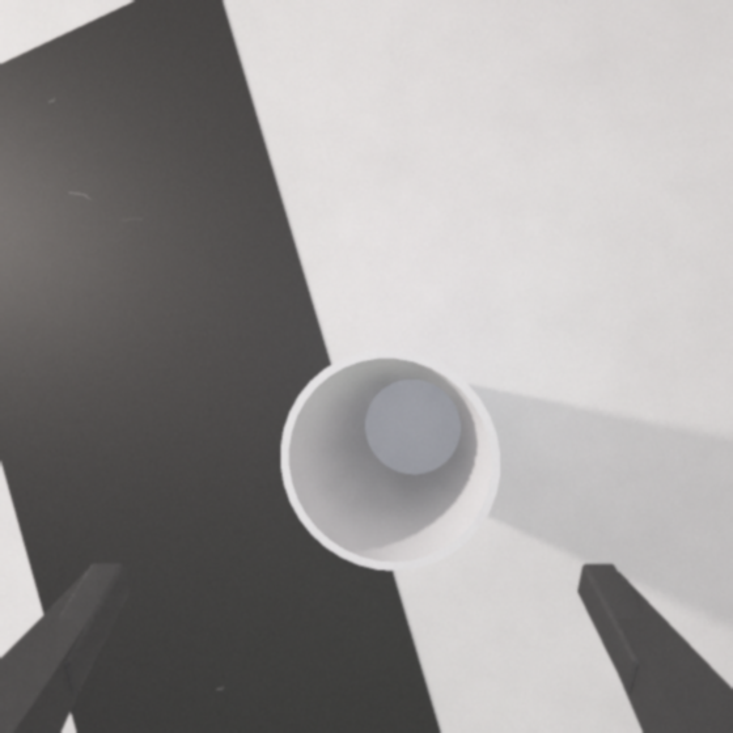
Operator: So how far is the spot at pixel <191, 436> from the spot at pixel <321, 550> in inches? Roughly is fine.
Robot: roughly 4 inches
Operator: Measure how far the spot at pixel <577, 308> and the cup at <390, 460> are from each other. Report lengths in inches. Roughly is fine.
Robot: roughly 5 inches
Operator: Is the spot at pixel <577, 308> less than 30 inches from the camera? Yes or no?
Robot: yes
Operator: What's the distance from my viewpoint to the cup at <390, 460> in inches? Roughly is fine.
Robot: roughly 12 inches
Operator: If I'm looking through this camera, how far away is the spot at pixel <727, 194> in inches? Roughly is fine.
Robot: roughly 10 inches
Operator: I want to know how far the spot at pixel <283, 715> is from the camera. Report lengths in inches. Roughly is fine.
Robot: roughly 12 inches
